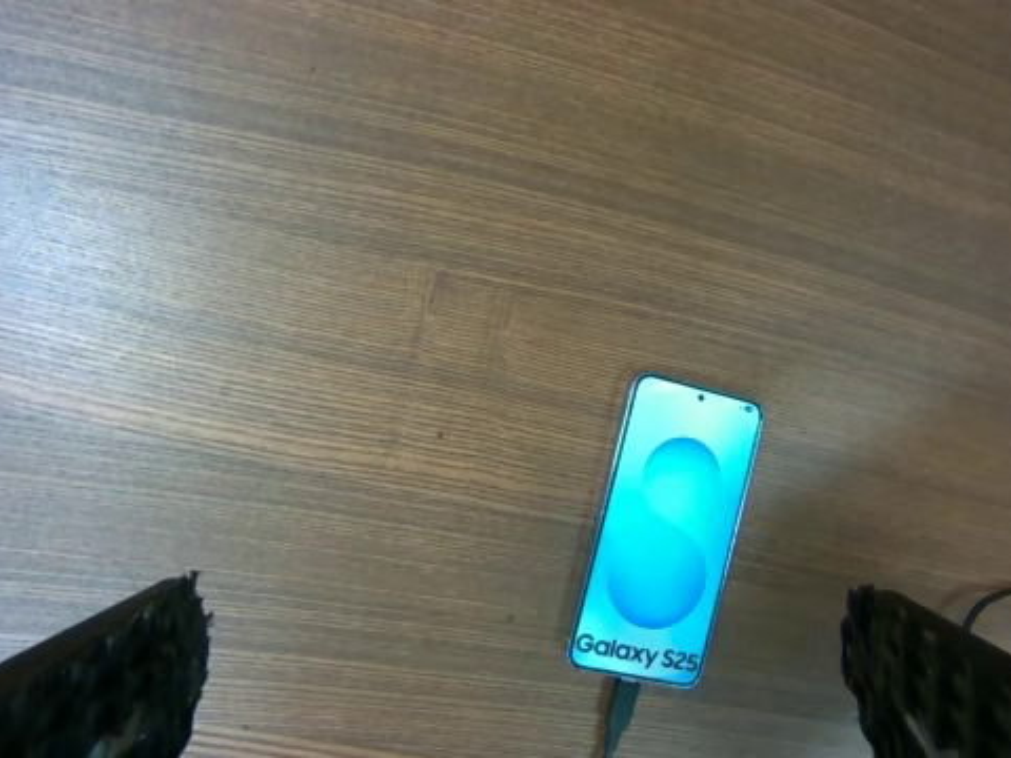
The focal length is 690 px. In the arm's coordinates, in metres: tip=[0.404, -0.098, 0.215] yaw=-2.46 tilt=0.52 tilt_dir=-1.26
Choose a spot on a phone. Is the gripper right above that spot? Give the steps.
Phone: at (689, 441)
Going straight down, the gripper lands at: (438, 463)
Error right in the picture ≈ 0.122 m
Error up in the picture ≈ 0.011 m
Picture right, in the arm's axes = (cos(yaw), sin(yaw)) = (cos(-2.46), sin(-2.46)) = (-0.777, -0.630)
Picture up, in the arm's axes = (-sin(yaw), cos(yaw)) = (0.630, -0.777)
Move = error right · picture right + error up · picture up = 0.122 · (-0.777, -0.630) + 0.011 · (0.630, -0.777) = (-0.088, -0.085) m
Goal = tip + move = (0.404, -0.098) + (-0.088, -0.085) = (0.316, -0.183) m
Length of the move = √((-0.088)² + (-0.085)²) = 0.122 m
Lined up (within 0.02 m)? 0.122 ≥ 0.02, so no
